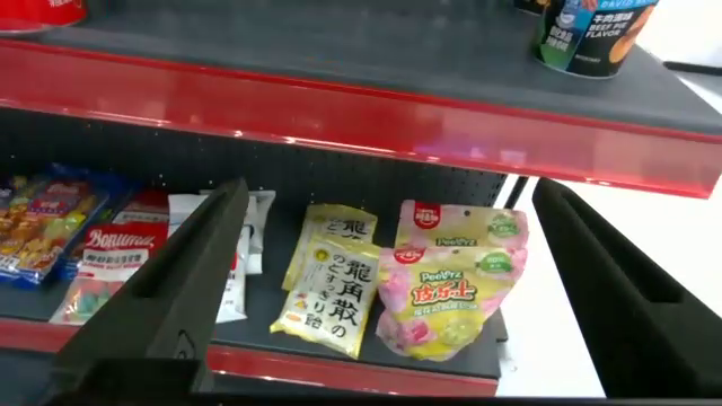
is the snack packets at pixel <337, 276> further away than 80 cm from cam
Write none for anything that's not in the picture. Nope.
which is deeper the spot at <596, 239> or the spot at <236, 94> spot at <236, 94>
